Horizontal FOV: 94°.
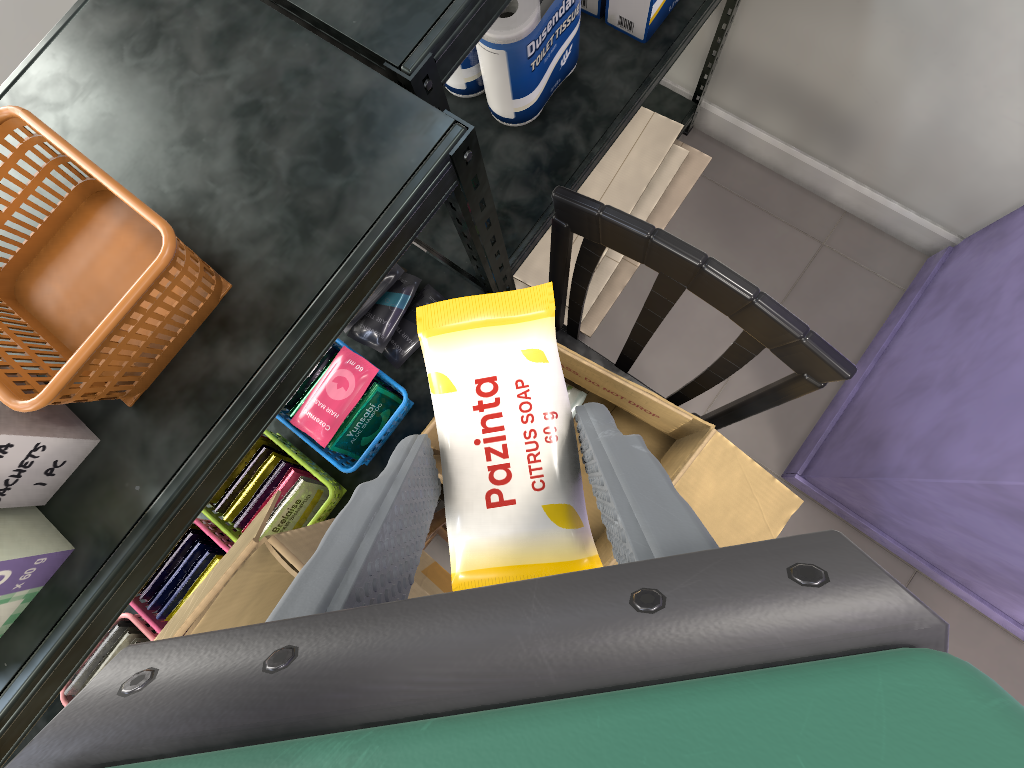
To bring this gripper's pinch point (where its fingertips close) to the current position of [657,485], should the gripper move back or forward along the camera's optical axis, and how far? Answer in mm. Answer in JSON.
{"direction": "back", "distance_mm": 72}

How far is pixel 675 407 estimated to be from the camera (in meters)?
0.72

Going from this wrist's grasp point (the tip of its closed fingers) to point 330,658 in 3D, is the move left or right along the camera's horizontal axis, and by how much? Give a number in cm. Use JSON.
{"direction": "left", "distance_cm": 2.2}

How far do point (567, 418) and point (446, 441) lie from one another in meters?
0.04

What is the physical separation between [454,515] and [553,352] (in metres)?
0.07

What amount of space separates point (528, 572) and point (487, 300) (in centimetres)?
10.4

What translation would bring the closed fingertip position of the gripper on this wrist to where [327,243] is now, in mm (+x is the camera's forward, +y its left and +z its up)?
(192, 142, 134)

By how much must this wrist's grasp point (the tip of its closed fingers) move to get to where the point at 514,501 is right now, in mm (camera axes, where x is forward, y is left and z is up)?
(-16, -3, -16)

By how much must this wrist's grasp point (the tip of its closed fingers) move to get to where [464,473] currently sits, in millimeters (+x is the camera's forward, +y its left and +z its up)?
(-13, 15, -7)

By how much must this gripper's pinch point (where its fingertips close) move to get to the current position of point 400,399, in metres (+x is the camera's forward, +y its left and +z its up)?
(0.645, 0.190, -0.002)

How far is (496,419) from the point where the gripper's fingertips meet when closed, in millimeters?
16

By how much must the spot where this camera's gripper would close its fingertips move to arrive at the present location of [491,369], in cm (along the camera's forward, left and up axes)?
(-0.7, 0.5, 3.0)

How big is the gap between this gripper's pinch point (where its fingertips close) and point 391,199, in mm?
273

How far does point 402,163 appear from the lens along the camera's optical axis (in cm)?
38.2

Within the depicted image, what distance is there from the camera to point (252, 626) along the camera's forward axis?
0.07m

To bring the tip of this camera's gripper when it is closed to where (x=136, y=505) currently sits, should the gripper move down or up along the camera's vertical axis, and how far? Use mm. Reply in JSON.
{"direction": "down", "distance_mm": 65}

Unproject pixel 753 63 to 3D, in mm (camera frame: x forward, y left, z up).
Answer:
(1214, -608, 806)

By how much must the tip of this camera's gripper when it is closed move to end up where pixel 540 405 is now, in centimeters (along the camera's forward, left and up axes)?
(-1.2, -1.2, 1.7)

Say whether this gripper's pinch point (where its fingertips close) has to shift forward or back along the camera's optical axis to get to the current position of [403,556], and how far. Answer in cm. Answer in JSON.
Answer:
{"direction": "back", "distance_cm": 5.5}

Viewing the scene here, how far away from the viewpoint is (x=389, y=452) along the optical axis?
0.84 meters
